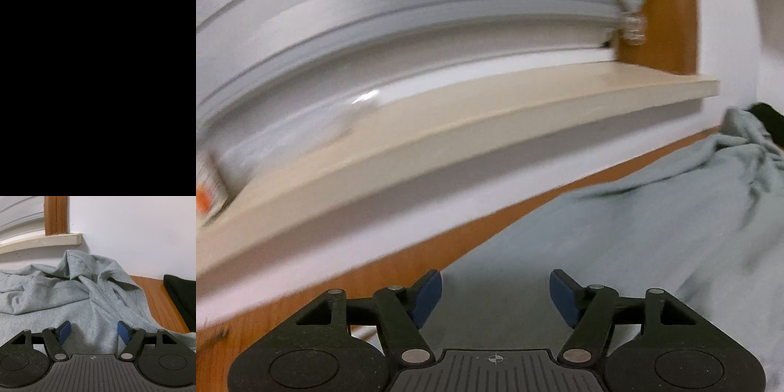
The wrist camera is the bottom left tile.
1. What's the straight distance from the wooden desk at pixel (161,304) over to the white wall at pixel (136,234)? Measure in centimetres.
about 19.4 cm
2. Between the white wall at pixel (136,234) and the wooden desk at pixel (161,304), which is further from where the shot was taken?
the white wall
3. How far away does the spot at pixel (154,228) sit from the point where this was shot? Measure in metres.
about 0.243 m
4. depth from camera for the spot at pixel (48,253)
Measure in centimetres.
about 31.6 cm
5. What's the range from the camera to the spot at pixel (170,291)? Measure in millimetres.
about 256 mm
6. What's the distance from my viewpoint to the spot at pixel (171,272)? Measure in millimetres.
about 305 mm
